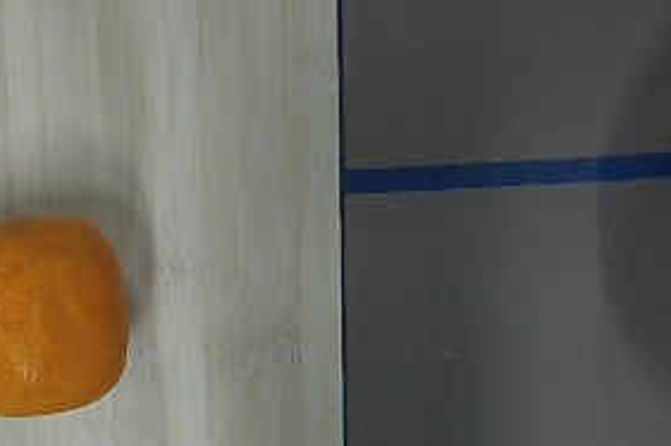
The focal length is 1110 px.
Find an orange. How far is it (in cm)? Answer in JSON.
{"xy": [29, 304], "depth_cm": 36.9}
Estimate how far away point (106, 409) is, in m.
0.448
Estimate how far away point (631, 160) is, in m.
0.448
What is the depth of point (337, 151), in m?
0.433
